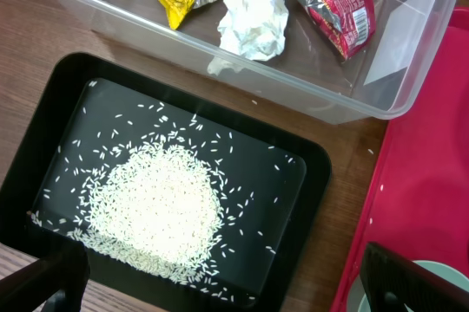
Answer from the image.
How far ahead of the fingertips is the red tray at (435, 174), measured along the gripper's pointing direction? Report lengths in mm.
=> 186 millimeters.
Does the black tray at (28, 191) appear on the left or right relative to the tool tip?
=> Left.
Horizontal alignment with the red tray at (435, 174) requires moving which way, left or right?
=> Right.
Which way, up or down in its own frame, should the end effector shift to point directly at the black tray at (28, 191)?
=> Down.
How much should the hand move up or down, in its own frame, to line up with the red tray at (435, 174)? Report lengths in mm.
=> Down by 74 millimeters.
